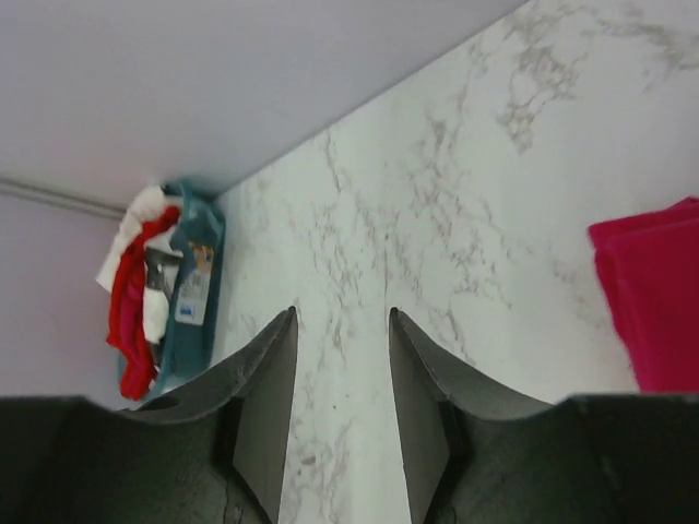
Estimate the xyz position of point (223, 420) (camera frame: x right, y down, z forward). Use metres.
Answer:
(-0.018, 0.023, 0.062)

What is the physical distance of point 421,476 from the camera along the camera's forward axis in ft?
0.28

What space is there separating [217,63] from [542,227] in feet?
1.18

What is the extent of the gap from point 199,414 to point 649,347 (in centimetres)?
21.6

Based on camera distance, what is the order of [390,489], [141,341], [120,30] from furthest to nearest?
[141,341] → [120,30] → [390,489]

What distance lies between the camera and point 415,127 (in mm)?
435

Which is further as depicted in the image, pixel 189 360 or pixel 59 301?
pixel 59 301

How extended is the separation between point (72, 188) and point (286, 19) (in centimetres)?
59.2

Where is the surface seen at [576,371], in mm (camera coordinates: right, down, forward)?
(150, 71, 278)

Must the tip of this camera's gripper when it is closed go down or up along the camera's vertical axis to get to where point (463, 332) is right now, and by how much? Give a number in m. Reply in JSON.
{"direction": "down", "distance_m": 0.036}

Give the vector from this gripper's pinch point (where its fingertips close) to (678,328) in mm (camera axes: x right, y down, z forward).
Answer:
(155, 9, 46)

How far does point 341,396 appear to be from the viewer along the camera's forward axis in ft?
1.44

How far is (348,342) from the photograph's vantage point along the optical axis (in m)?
0.45

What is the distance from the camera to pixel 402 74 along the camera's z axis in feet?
1.49

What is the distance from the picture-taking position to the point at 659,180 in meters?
0.26

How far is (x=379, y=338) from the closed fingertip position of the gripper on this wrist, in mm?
273

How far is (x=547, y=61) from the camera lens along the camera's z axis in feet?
1.10

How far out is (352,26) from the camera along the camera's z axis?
0.39 m

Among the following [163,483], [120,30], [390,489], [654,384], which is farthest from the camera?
[120,30]

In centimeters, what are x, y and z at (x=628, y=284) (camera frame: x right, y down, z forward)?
(14.1, 1.1, 21.3)

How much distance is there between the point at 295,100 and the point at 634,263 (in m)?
0.41

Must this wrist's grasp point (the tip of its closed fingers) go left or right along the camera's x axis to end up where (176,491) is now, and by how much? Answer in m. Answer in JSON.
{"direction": "left", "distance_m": 0.020}

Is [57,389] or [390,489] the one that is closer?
[390,489]

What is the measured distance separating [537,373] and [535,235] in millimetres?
101

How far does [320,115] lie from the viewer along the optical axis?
0.53m

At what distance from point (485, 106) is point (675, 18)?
0.14 metres
